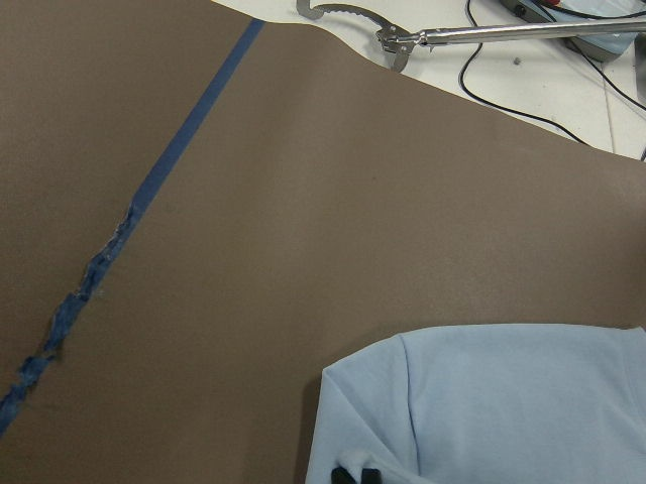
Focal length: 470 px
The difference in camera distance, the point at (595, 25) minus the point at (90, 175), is 14.3 inches.
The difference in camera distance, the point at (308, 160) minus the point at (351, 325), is 2.1 inches.
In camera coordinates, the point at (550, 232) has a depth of 12.7 inches.
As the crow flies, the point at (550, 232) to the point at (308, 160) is 6.8 inches.
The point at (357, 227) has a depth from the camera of 11.2 inches.
